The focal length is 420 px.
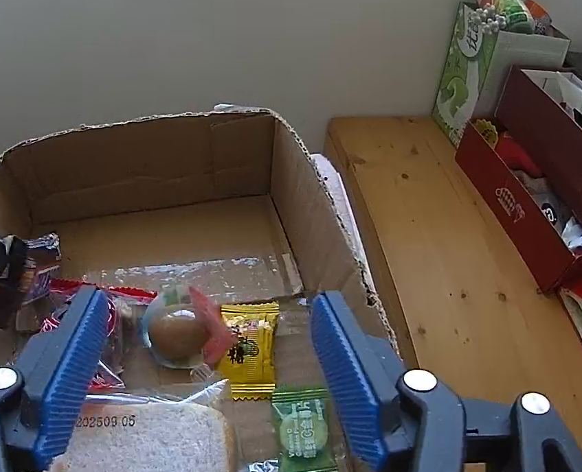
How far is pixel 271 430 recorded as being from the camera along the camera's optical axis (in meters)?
0.17

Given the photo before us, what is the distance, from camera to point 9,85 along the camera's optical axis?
0.55 m

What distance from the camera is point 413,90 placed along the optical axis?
0.73m

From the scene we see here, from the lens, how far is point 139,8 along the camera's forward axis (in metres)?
0.52

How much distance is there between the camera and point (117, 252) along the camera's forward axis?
22.3 centimetres

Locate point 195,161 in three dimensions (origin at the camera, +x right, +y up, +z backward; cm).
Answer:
(-5.4, 4.2, -23.2)

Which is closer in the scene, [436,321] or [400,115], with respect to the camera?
[436,321]

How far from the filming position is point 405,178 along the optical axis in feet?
2.17

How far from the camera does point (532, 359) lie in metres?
0.47

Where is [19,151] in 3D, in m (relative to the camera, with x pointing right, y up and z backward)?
(-0.144, 0.044, -0.190)

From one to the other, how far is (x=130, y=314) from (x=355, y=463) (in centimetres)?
12.8

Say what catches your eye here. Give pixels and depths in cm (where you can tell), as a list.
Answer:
- clear-wrapped brown round snack (180,329)
- wooden bench (506,305): 51.8 cm
- yellow sachet (252,346): 18.6 cm
- bar (29,281): 14.0 cm
- green candy (304,439): 16.5 cm
- box (149,161): 22.4 cm

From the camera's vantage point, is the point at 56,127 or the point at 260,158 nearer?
the point at 260,158

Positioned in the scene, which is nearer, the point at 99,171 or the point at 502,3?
the point at 99,171

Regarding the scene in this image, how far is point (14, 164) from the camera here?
193 millimetres

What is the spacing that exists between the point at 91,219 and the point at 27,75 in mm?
495

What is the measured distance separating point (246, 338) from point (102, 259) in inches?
3.76

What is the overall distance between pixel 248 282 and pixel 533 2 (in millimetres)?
719
